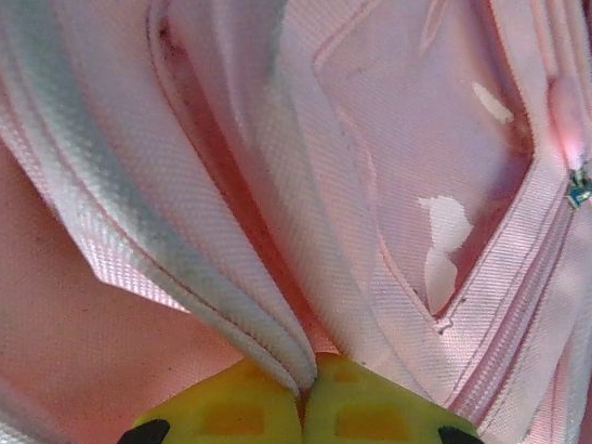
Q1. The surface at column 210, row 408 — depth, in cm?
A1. ~6.8cm.

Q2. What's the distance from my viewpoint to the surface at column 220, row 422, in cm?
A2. ~6.4cm.

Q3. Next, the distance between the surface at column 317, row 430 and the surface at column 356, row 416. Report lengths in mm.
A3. ~9mm.

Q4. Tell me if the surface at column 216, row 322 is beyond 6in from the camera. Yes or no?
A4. No.

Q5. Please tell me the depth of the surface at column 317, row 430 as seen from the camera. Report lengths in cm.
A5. ~6.1cm.

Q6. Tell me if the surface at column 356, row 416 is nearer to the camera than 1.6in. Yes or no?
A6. No.

